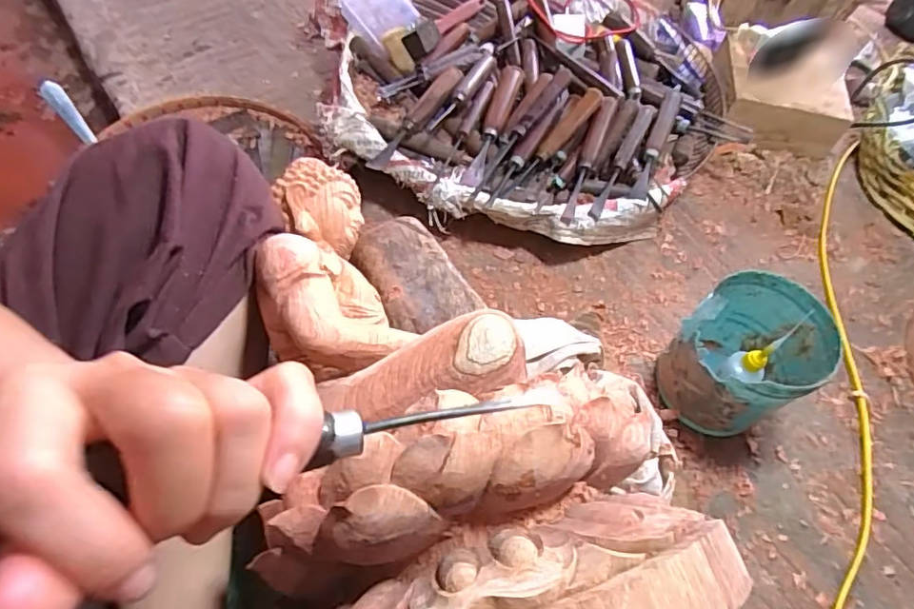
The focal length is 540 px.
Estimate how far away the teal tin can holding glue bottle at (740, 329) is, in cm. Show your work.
Endpoints: (680, 422), (811, 292)
Actual span ≈ 16.5 cm
Apparent span = √((811 − 680)² + (422 − 292)²) = 185 px
Depth = focal length × actual span / apparent span = 540 × 16.5 / 185 = 48.2 cm
